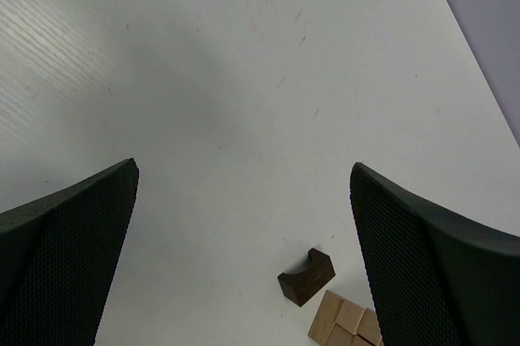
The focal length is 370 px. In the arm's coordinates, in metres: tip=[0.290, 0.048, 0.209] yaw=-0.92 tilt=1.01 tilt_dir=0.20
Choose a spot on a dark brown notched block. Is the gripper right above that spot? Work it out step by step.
Dark brown notched block: pixel (300, 285)
Where the gripper would land: (118, 139)
Error right in the image ≈ 0.189 m
Error up in the image ≈ -0.165 m
Image right, in the arm's axes = (cos(yaw), sin(yaw)) = (cos(-0.92), sin(-0.92)) = (0.606, -0.796)
Image up, in the arm's axes = (-sin(yaw), cos(yaw)) = (0.796, 0.606)
Move = error right · image right + error up · image up = 0.189 · (0.606, -0.796) + (-0.165) · (0.796, 0.606) = (-0.017, -0.250) m
New position = tip + move = (0.290, 0.048) + (-0.017, -0.250) = (0.273, -0.202) m
Distance to move = √((-0.017)² + (-0.250)²) = 0.251 m
Lined up (within 0.02 m)? 0.251 ≥ 0.02, so no
